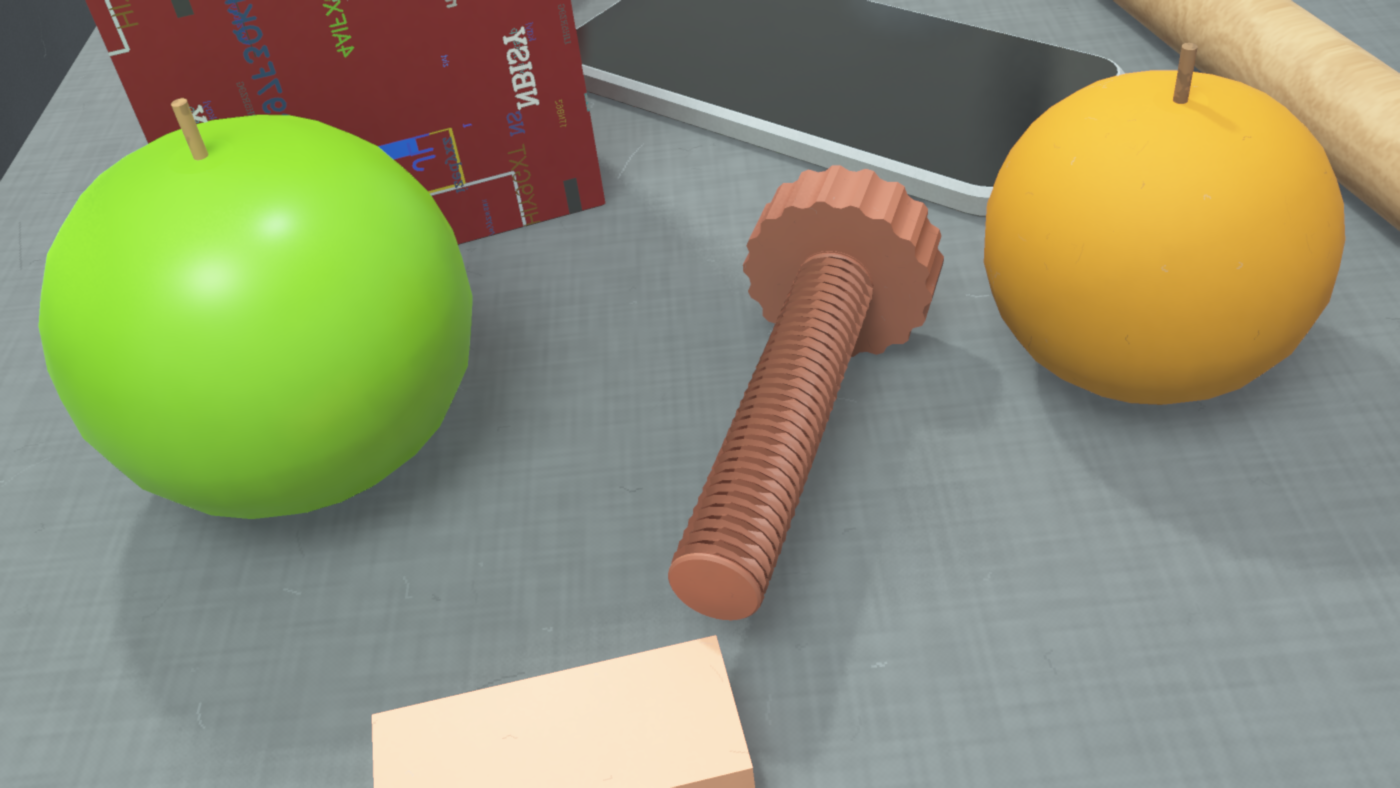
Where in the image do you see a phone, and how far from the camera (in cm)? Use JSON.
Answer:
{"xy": [839, 84], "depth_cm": 33.7}

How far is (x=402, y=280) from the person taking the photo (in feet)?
0.725

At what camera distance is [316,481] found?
0.225m

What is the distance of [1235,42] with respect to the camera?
31.3 centimetres

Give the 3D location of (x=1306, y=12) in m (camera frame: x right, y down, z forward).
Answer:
(0.144, -0.091, 0.311)

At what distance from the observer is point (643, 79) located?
0.349m

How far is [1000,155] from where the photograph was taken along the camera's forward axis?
12.07 inches

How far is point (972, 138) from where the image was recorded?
0.313 metres

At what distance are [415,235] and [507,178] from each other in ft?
0.274

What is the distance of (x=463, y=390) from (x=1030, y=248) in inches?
4.71

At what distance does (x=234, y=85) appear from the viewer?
0.272 m

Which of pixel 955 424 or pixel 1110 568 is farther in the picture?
pixel 955 424

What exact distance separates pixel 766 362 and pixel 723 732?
7.0 cm

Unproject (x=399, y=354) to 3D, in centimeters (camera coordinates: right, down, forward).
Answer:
(-5.1, -0.7, 22.1)

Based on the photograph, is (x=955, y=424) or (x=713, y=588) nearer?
(x=713, y=588)

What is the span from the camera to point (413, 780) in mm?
192

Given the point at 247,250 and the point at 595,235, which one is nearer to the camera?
the point at 247,250

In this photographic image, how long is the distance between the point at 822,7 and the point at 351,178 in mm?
189
